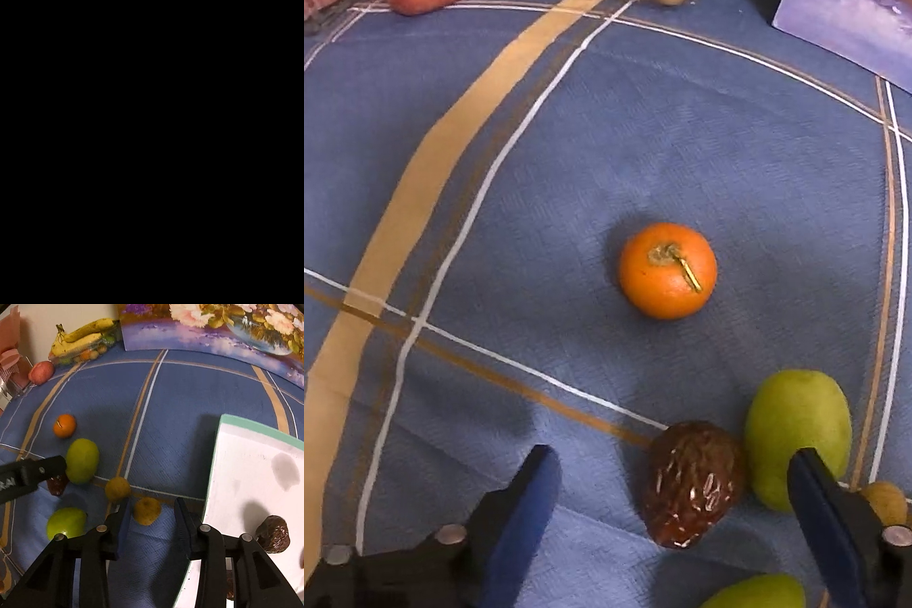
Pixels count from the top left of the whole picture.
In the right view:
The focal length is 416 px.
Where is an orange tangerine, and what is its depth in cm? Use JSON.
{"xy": [668, 270], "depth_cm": 14.0}
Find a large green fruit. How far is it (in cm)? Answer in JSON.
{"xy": [797, 428], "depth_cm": 12.7}
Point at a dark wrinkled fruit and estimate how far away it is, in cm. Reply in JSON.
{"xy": [694, 482], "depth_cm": 12.1}
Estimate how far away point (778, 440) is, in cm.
12.8
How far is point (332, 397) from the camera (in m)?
0.128
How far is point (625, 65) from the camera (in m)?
0.195
